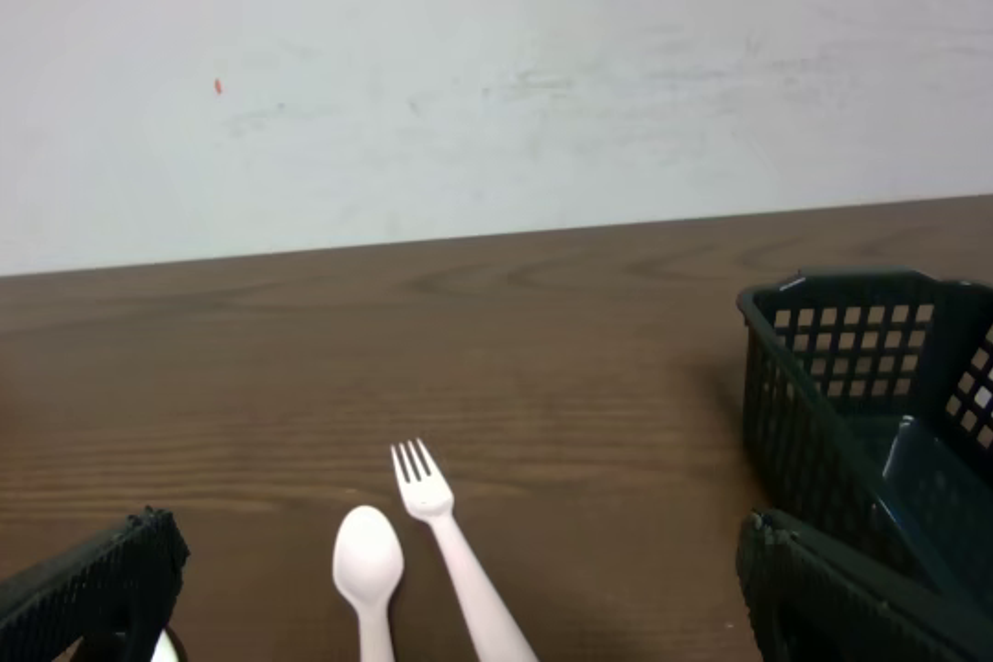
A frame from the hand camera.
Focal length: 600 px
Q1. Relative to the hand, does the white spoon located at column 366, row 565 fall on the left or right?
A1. left

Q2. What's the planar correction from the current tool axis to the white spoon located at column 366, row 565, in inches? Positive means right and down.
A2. (-1.6, 5.9)

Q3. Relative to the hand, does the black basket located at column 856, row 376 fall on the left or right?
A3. right

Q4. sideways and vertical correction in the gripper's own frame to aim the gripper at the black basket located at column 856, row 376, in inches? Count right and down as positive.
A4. (8.7, 3.6)

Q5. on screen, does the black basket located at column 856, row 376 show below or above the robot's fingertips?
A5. above

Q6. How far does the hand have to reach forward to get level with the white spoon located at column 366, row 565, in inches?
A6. 5.2

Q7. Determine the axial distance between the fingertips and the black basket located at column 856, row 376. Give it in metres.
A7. 0.210

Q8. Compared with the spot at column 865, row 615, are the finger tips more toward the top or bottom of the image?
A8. top

